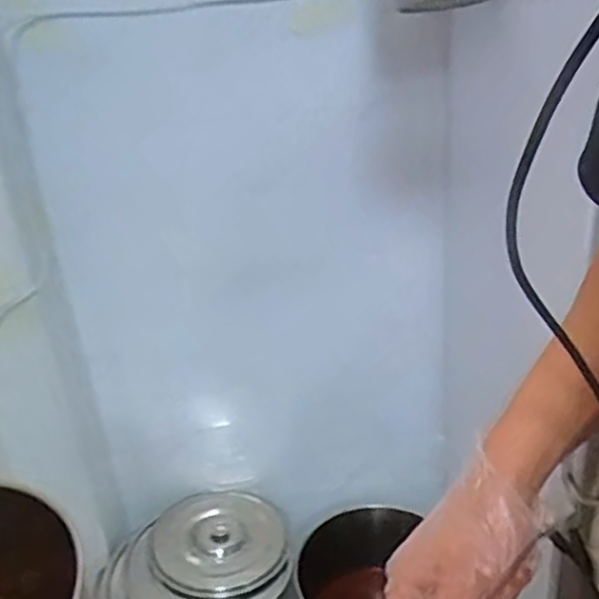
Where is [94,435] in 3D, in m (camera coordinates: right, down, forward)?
(-0.468, 0.311, 1.597)

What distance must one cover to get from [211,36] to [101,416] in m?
0.878

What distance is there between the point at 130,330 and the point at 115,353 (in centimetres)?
6.1

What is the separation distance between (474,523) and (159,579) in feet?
3.604

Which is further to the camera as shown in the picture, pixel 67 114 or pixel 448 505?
pixel 67 114

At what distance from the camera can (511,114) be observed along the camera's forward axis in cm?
125.3

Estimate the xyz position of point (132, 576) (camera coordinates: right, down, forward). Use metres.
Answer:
(-0.331, 0.550, 1.395)

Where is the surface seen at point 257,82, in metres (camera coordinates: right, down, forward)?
(-0.079, -0.408, 1.316)

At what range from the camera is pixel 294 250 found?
155.4 cm

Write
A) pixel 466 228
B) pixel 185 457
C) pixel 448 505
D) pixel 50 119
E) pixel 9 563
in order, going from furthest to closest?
1. pixel 185 457
2. pixel 466 228
3. pixel 50 119
4. pixel 9 563
5. pixel 448 505

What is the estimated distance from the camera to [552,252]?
49.52 inches

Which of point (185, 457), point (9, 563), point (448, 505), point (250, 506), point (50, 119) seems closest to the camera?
point (448, 505)

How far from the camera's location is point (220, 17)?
3.763ft

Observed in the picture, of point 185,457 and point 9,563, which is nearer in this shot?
point 9,563

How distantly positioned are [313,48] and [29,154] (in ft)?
1.686

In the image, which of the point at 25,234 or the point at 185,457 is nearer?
the point at 25,234

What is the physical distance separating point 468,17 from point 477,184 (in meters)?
0.292

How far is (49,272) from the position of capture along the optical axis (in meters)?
1.311

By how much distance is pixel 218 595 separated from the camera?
4.580 feet

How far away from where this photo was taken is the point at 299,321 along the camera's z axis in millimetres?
1630

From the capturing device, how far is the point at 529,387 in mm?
481

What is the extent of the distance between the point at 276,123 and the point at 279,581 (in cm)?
91.3

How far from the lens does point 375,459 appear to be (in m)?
1.668
